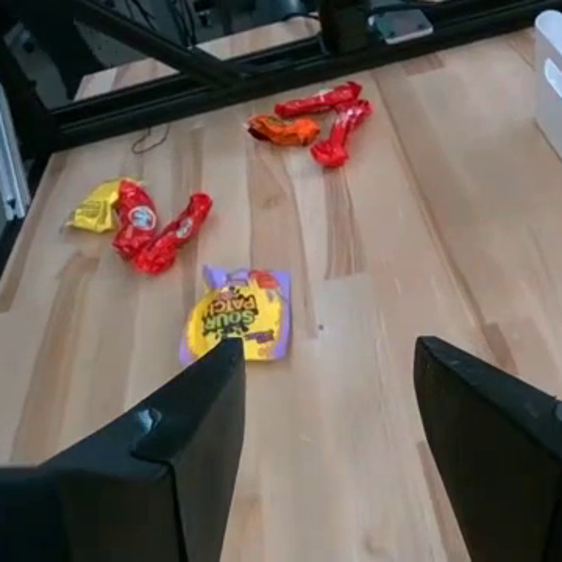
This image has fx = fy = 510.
If the yellow candy packet seen at (244, 309) had been mistakenly moved to exactly where the red candy wrapper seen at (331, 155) is, which way would it need to go back in the image, right or left? Answer: Left
Of the red candy wrapper or the yellow candy packet seen at (244, 309), which one would someone be wrong to call the one on the left in this photo? Answer: The red candy wrapper
Trimming the picture strip by strip from its bottom, does the yellow candy packet seen at (244, 309) survive longer than the red candy wrapper? Answer: No
